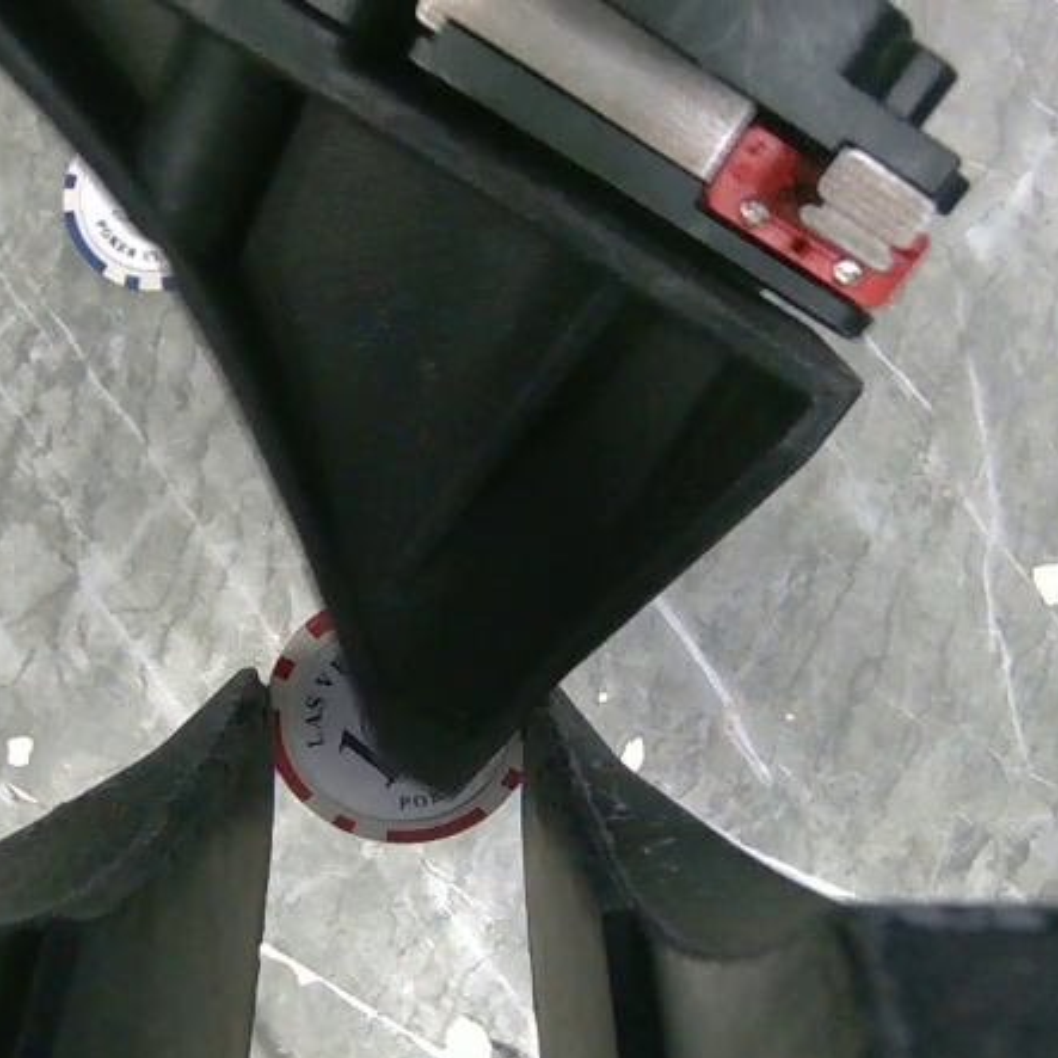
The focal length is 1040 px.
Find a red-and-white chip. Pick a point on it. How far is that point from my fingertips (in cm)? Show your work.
Where the fingertips would meet: pixel (408, 701), depth ≈ 14.9 cm
Red-and-white chip: pixel (392, 808), depth ≈ 15.4 cm
Ahead = object depth − fingertip depth = 15.4 − 14.9 = 0.5 cm
Right of the fingertips ≈ -0.3 cm
Down from the fingertips ≈ 1.7 cm
Total distance = √(ahead² + right² + down²) = √(0.5² + (-0.3)² + 1.7²) = 1.8 cm
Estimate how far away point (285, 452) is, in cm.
11.4
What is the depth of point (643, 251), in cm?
8.9
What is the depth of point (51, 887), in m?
0.075
